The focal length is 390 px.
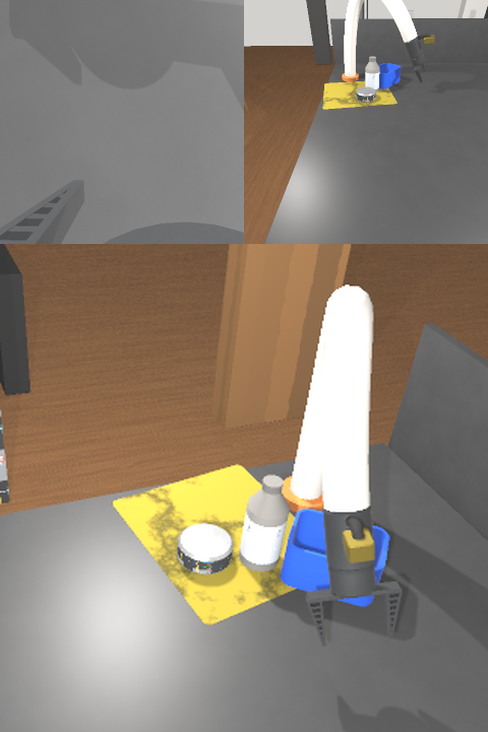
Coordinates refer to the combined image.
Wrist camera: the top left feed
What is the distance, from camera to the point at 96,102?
240 mm

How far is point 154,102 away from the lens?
0.741 ft

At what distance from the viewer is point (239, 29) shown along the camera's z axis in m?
0.21

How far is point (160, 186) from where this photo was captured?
8.53 inches

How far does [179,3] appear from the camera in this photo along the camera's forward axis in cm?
23.0

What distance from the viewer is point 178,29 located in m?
0.23
